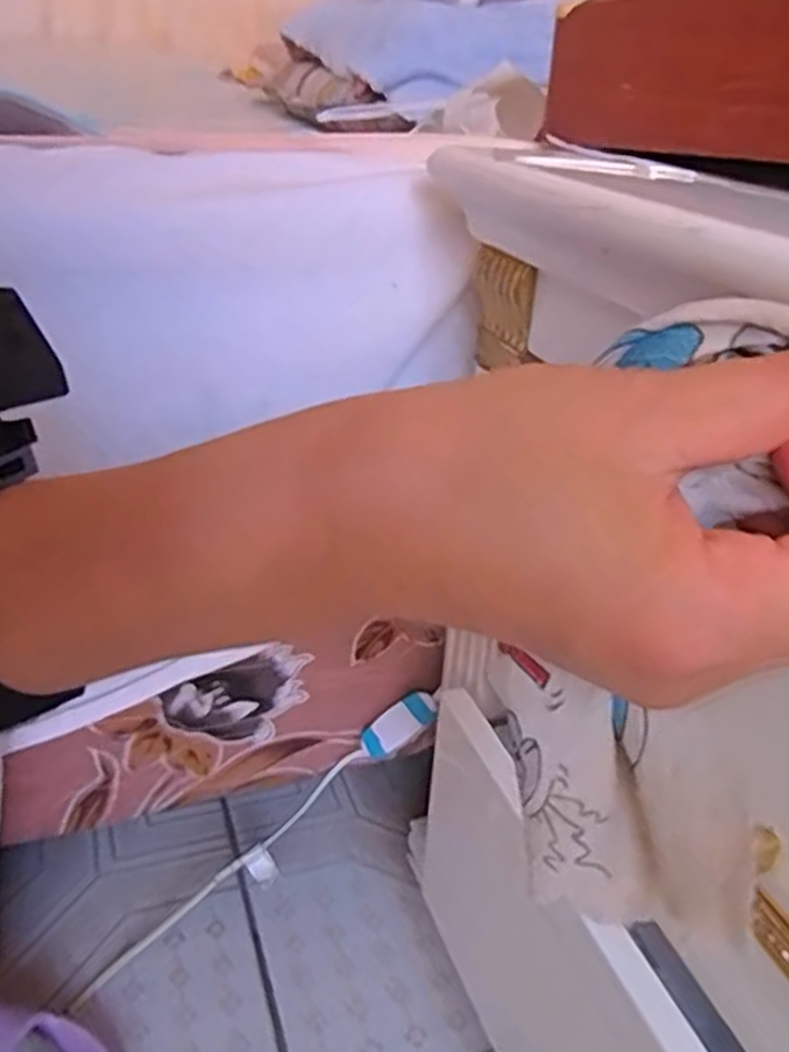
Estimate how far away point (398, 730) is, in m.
0.551
